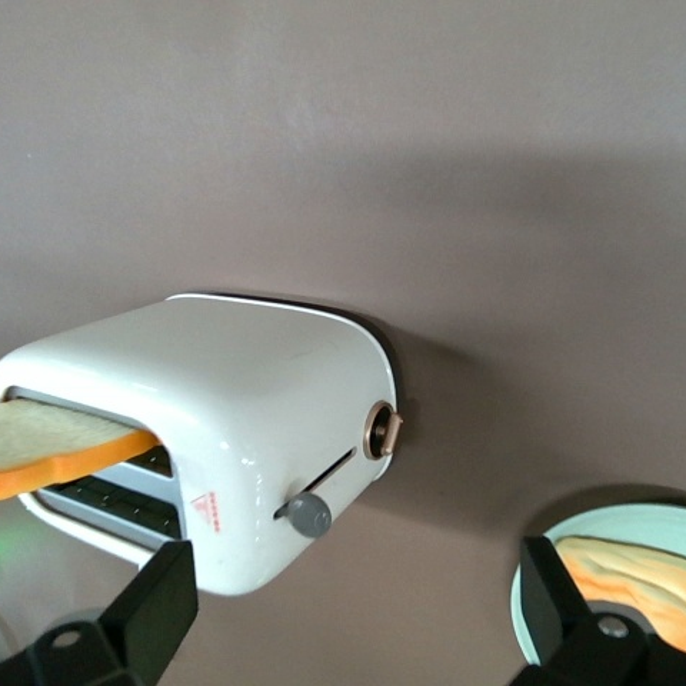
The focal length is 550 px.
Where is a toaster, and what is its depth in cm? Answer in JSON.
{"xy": [266, 399], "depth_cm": 28.8}
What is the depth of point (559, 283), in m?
0.33
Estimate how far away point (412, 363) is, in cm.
39.1
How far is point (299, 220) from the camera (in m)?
0.40
